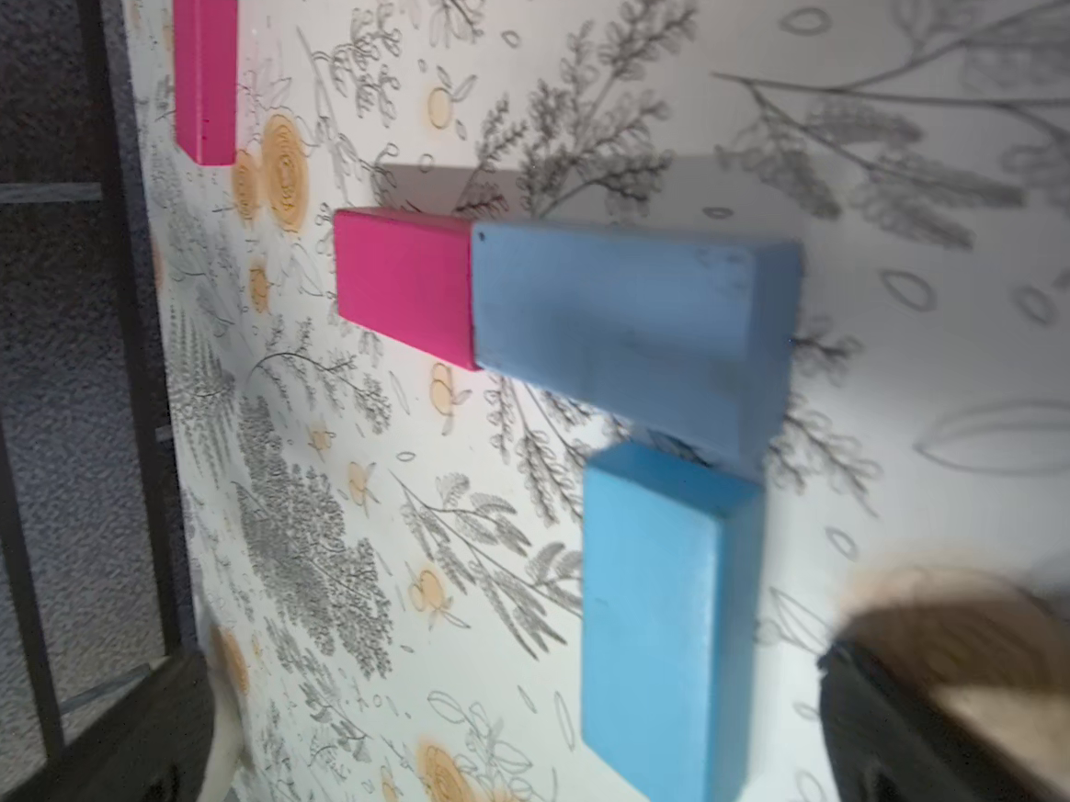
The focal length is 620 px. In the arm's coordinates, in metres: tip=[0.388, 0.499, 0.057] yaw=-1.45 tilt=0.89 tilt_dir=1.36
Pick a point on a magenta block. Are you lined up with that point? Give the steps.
Magenta block: pixel (204, 12)
Where the gripper would land, going straight down: (628, 607)
Error right in the image ≈ -0.197 m
Error up in the image ≈ 0.128 m
Image right, in the arm's axes = (cos(yaw), sin(yaw)) = (cos(-1.45), sin(-1.45)) = (0.121, -0.993)
Image up, in the arm's axes = (-sin(yaw), cos(yaw)) = (0.993, 0.121)
Move = error right × image right + error up × image up = -0.197 × (0.121, -0.993) + 0.128 × (0.993, 0.121) = (0.103, 0.211) m
Target = tip + move = (0.388, 0.499) + (0.103, 0.211) = (0.491, 0.710) m
Distance to move = √(0.103² + 0.211²) = 0.235 m
Lined up (within 0.02 m)? 0.235 ≥ 0.02, so no
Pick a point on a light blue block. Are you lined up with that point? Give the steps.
Light blue block: pixel (670, 517)
Where the gripper would land, going straight down: (628, 607)
Error right in the image ≈ 0.007 m
Error up in the image ≈ 0.019 m
Image right, in the arm's axes = (cos(yaw), sin(yaw)) = (cos(-1.45), sin(-1.45)) = (0.121, -0.993)
Image up, in the arm's axes = (-sin(yaw), cos(yaw)) = (0.993, 0.121)
Move = error right × image right + error up × image up = 0.007 × (0.121, -0.993) + 0.019 × (0.993, 0.121) = (0.020, -0.005) m
Target = tip + move = (0.388, 0.499) + (0.020, -0.005) = (0.408, 0.494) m
Distance to move = √(0.020² + (-0.005)²) = 0.021 m
Lined up (within 0.02 m)? 0.021 ≥ 0.02, so no
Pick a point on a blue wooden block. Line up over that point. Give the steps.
Blue wooden block: pixel (645, 321)
Where the gripper would land, going straight down: (628, 607)
Error right in the image ≈ 0.002 m
Error up in the image ≈ 0.049 m
Image right, in the arm's axes = (cos(yaw), sin(yaw)) = (cos(-1.45), sin(-1.45)) = (0.121, -0.993)
Image up, in the arm's axes = (-sin(yaw), cos(yaw)) = (0.993, 0.121)
Move = error right × image right + error up × image up = 0.002 × (0.121, -0.993) + 0.049 × (0.993, 0.121) = (0.049, 0.004) m
Target = tip + move = (0.388, 0.499) + (0.049, 0.004) = (0.437, 0.503) m
Distance to move = √(0.049² + 0.004²) = 0.049 m
Lined up already (within 0.02 m)? 0.049 ≥ 0.02, so no
